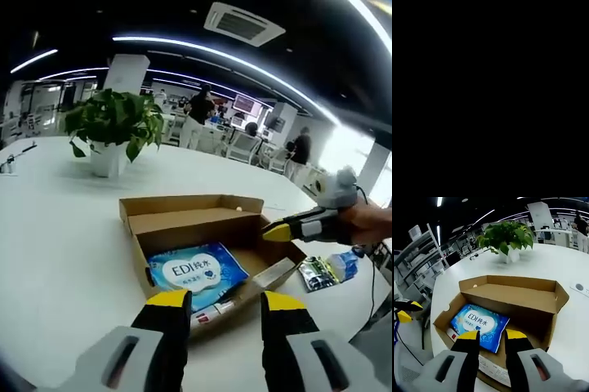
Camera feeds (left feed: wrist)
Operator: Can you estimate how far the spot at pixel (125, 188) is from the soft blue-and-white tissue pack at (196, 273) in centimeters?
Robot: 36.6 cm
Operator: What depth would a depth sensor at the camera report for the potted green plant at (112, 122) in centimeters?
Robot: 41.0 cm
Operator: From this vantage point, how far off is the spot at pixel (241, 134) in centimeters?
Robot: 253.3 cm
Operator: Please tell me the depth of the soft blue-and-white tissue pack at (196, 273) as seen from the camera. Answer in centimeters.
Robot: 26.8 cm
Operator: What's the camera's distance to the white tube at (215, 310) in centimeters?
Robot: 21.3 cm
